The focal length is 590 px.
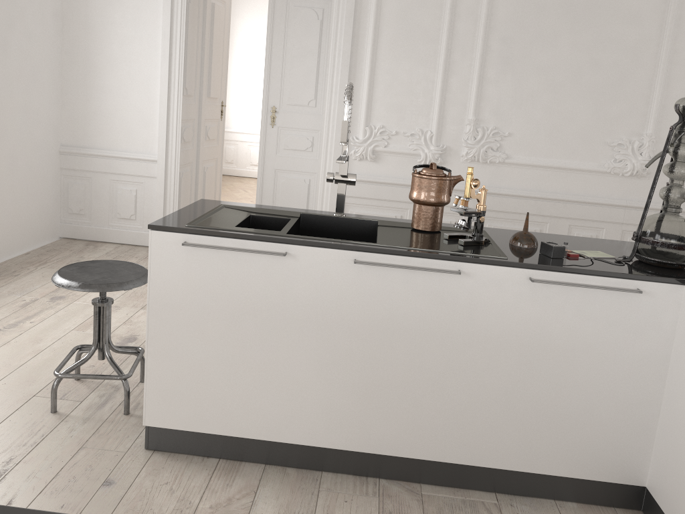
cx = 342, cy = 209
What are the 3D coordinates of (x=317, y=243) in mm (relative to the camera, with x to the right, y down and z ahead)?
(-89, 119, 2089)

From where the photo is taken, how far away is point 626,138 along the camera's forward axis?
477 cm

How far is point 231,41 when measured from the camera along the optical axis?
10.0 metres

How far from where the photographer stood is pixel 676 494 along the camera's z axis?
1.95 meters

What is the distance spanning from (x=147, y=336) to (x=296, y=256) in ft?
2.11

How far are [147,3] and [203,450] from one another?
3.85 meters

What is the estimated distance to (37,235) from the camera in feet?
16.1

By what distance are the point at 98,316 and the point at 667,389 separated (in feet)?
7.38

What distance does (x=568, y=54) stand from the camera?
4.71 meters

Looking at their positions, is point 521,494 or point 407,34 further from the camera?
point 407,34

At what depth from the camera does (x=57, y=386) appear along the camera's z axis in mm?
2459

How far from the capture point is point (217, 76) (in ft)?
19.1

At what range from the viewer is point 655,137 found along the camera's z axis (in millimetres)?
4762

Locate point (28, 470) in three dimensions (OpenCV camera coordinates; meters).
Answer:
(-1.11, 0.92, 2.09)

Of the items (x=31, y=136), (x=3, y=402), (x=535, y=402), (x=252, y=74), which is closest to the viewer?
(x=535, y=402)

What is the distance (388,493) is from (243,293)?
2.94ft

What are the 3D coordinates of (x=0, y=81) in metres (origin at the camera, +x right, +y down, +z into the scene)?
(-2.45, -0.92, 4.23)

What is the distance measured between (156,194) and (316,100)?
65.4 inches

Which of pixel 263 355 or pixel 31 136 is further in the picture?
pixel 31 136

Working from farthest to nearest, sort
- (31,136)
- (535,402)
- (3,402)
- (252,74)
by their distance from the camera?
(252,74)
(31,136)
(3,402)
(535,402)

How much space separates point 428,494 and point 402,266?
0.86 metres

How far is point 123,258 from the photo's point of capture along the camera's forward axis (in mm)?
4784

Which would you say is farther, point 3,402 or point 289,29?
point 289,29
